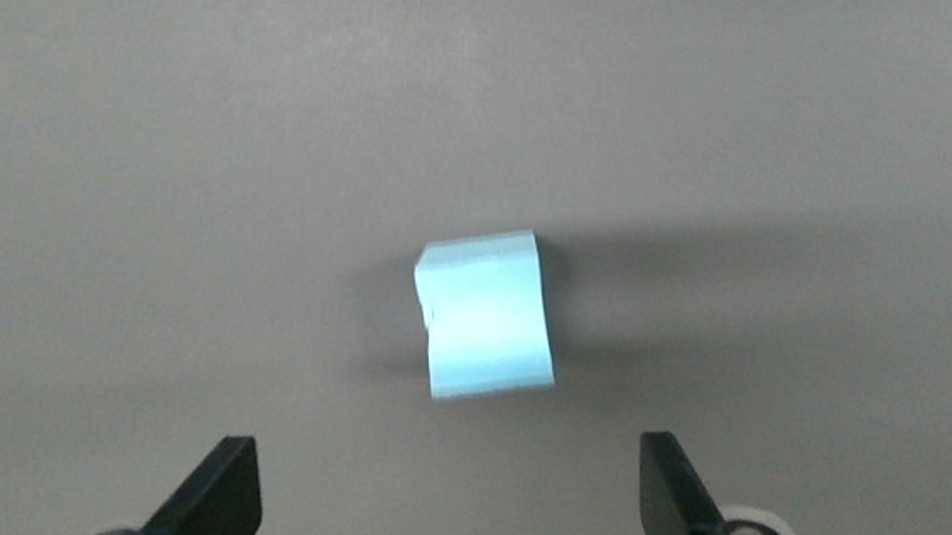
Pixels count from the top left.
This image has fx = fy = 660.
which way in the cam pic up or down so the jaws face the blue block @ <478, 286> Up, toward the blue block @ <478, 286>.
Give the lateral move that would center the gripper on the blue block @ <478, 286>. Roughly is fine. Roughly 4 mm to the right.
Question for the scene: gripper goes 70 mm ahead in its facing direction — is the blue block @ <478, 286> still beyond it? Yes.
